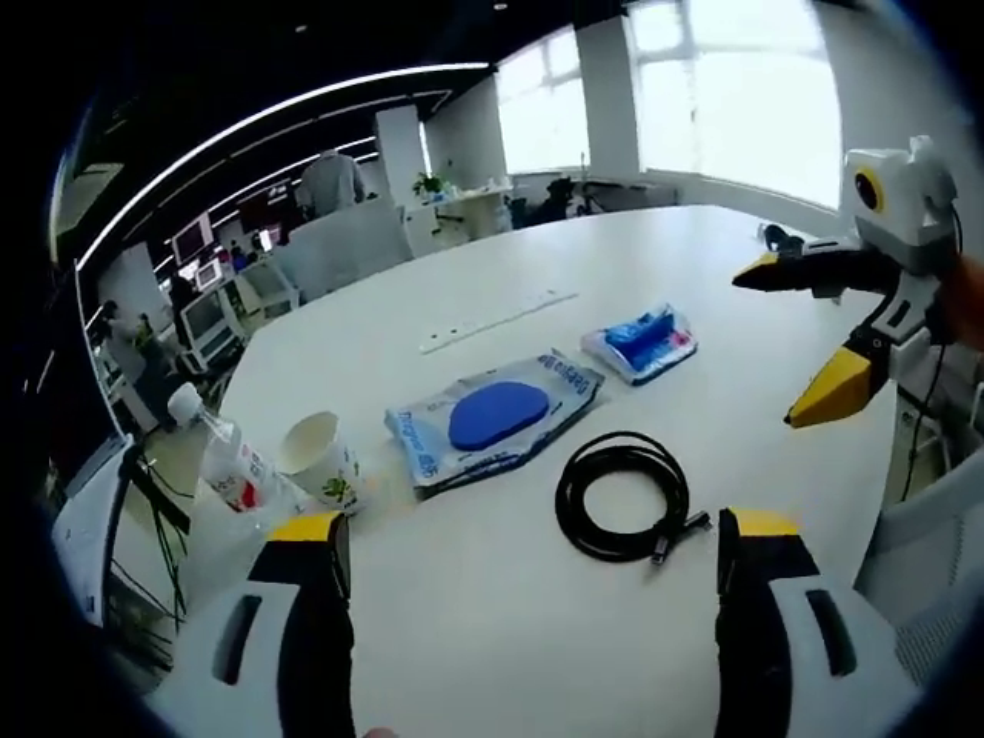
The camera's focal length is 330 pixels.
The maximum extent of the wipes pack at 422,423 is roughly 207 mm.
The image puts the wipes pack at 422,423 at a depth of 330 mm.
As the crow flies, the small blue packet at 640,346 to the wipes pack at 422,423 is 273 mm.
Along the camera's viewing axis, the paper cup is 211 mm out.
